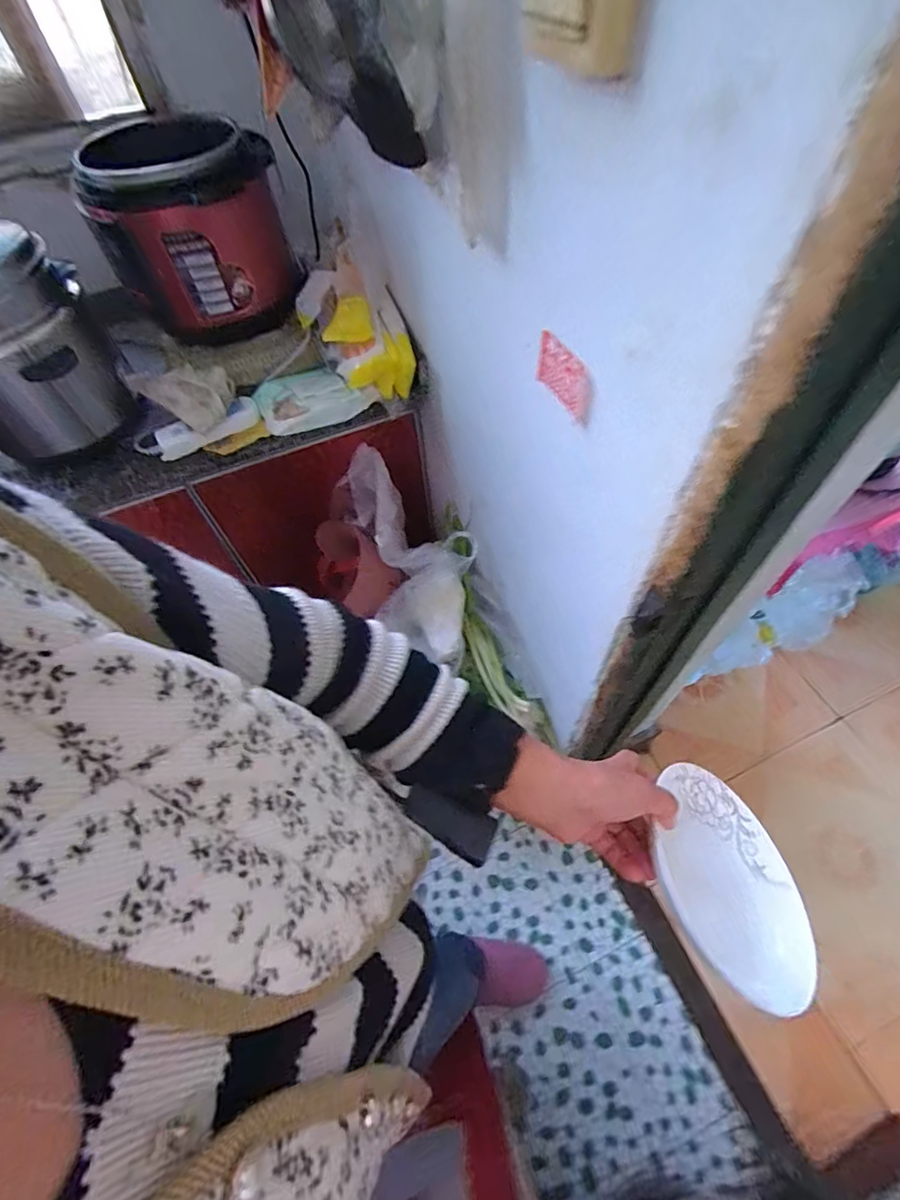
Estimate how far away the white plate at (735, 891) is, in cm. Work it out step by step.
Endpoints: (663, 771), (802, 1015)
Physical span ≈ 24.3 cm
Span in the image = √((802 − 663)² + (1015 − 771)²) = 281 px
Focal length ≈ 500 px
Depth = focal length × physical span / span in the image = 500 × 24.3 / 281 = 43.2 cm
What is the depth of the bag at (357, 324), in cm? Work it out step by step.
Endpoints: (315, 270), (409, 395)
Physical span ≈ 26.6 cm
Span in the image = √((409 − 315)² + (395 − 270)²) = 156 px
Depth = focal length × physical span / span in the image = 500 × 26.6 / 156 = 85.3 cm
